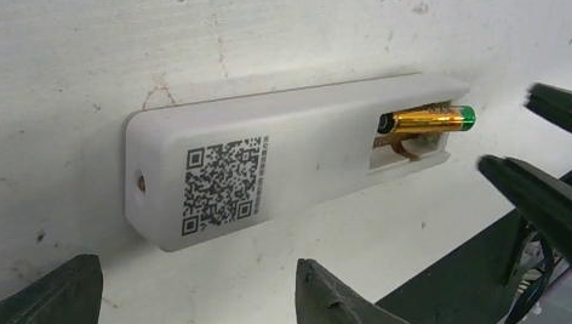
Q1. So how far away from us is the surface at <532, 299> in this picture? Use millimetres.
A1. About 498 mm

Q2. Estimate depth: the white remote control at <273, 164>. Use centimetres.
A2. About 15.7 cm

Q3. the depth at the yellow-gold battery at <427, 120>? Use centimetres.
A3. About 20.1 cm

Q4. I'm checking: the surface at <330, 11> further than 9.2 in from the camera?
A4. No

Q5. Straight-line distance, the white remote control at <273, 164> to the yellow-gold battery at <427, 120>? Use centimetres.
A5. About 7.2 cm

